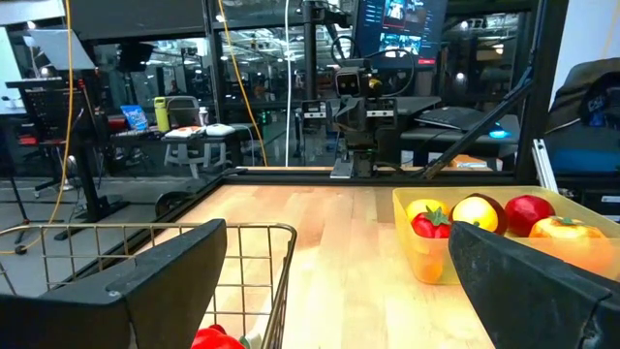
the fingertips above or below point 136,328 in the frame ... Above.
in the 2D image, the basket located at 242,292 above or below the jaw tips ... Below.
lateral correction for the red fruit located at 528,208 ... Right.
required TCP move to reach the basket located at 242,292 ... Left by 9.1 cm, down by 18.9 cm and forward by 19.4 cm.
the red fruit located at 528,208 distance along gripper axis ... 26.6 cm.
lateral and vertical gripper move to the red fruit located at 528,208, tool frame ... Right by 26.6 cm and down by 11.8 cm.
